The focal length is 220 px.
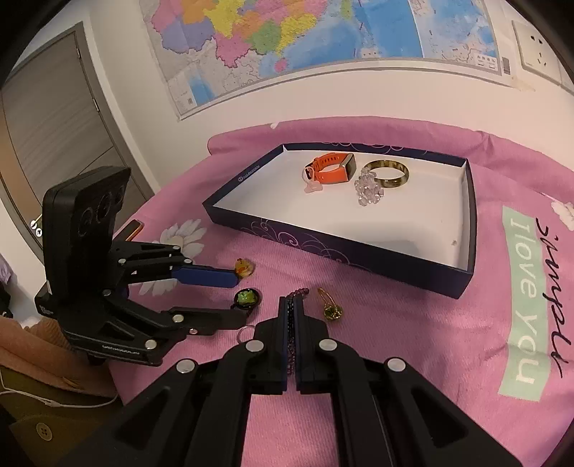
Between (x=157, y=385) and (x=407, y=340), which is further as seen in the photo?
(x=407, y=340)

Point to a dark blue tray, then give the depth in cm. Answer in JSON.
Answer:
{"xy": [323, 240], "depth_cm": 16.5}

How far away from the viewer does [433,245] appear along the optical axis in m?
0.15

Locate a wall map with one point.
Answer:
[323, 46]

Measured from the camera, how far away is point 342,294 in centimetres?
15.7

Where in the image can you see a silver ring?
(244,332)

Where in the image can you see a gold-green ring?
(332, 311)

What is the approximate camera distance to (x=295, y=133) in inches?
15.75

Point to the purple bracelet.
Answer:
[292, 341]

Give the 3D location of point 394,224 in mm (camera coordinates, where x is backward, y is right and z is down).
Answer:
(-182, 95, -22)

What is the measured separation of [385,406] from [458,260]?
5.44 inches

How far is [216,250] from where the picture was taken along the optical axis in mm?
235

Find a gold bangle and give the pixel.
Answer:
(388, 172)

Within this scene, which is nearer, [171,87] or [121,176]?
[121,176]

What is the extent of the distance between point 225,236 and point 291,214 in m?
0.08

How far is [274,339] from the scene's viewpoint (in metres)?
0.09

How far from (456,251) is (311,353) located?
0.15 metres

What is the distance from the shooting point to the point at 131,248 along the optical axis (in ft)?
0.51

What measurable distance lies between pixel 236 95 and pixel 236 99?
0.01m

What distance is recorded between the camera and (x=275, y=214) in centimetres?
23.6

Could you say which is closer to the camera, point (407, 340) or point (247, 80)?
point (407, 340)

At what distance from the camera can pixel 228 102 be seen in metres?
0.45

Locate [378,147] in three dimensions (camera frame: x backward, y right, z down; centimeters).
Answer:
(-24.5, 11.5, -12.9)
